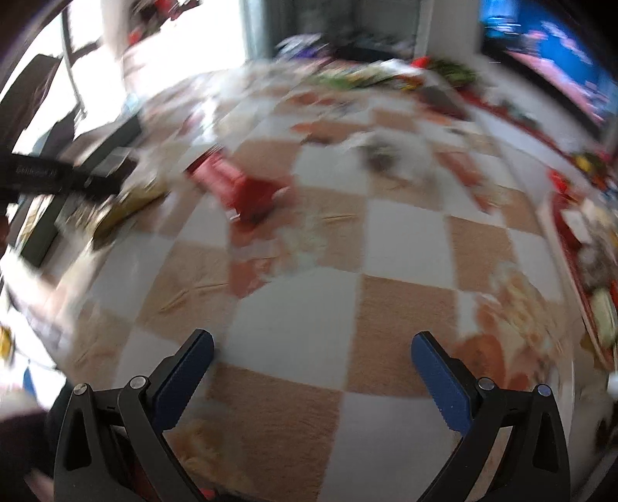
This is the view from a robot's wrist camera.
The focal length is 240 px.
(1) Tell me how far into the scene point (445, 165) sits, measured from the camera.
Solution: 19.8 cm.
(2) Using depth, how far is point (435, 430) from point (240, 73)?
Solution: 68.0 cm.
(3) Tell me how far into the scene point (243, 93) sits, measured from the camera.
Solution: 31.6 cm.
